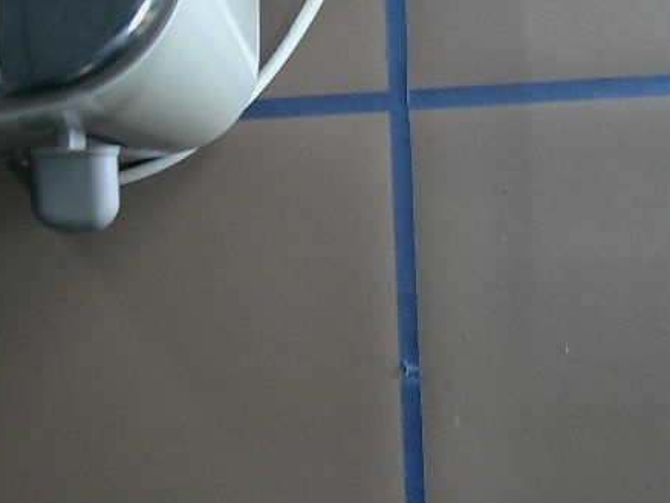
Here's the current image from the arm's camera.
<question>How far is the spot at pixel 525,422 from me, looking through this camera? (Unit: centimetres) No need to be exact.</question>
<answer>About 36 centimetres.</answer>
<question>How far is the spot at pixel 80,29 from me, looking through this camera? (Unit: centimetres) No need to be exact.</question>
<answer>About 17 centimetres.</answer>
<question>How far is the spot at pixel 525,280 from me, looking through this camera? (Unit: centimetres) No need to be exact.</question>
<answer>About 35 centimetres.</answer>
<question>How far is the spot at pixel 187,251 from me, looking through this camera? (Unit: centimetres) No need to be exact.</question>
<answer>About 35 centimetres.</answer>
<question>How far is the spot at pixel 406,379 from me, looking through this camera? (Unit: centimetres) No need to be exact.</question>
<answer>About 36 centimetres.</answer>
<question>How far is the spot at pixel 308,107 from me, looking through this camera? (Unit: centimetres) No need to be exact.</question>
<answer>About 35 centimetres.</answer>
